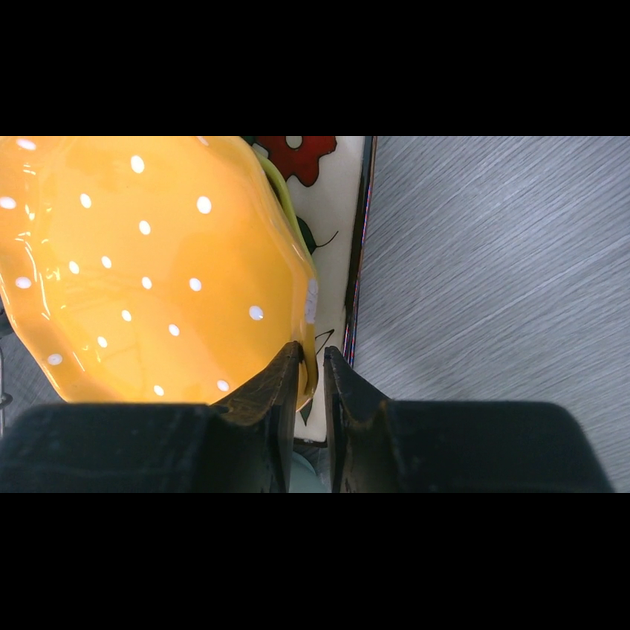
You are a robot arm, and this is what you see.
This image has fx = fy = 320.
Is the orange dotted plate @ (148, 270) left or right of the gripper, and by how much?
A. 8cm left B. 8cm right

A

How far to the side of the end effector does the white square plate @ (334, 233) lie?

1cm right

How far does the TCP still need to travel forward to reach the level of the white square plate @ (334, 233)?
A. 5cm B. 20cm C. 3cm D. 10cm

A

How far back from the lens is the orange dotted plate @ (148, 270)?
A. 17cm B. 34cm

A

